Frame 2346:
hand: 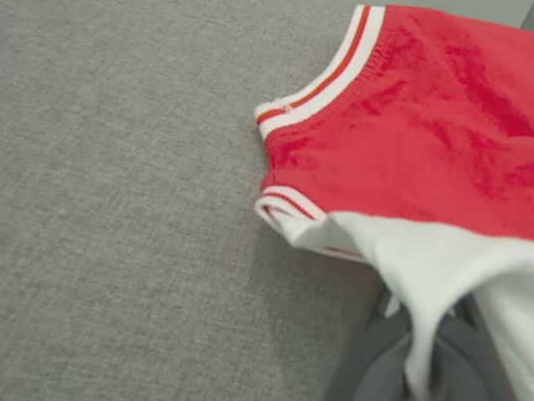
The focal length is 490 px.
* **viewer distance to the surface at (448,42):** 25cm
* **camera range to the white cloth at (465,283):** 8cm
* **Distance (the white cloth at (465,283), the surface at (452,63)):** 20cm
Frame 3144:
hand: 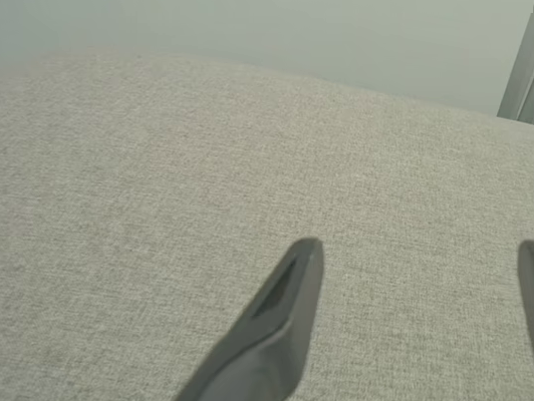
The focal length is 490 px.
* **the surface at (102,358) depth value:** 21cm
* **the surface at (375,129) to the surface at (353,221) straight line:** 12cm
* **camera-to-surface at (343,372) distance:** 20cm
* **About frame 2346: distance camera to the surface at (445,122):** 23cm
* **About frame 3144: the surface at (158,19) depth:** 76cm
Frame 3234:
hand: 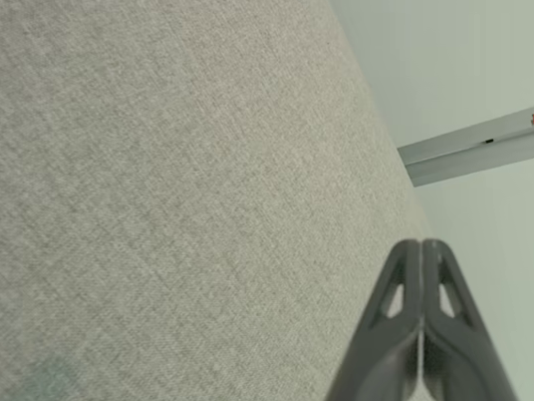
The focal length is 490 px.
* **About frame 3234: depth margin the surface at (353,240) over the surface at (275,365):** 8cm
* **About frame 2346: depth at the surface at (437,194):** 20cm
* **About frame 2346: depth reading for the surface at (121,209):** 18cm
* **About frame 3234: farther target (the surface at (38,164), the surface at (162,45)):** the surface at (162,45)
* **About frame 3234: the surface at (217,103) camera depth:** 24cm
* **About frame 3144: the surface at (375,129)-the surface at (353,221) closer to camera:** the surface at (353,221)
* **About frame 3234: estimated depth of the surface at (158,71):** 22cm
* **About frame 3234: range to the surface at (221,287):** 21cm
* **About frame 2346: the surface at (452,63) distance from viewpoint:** 25cm
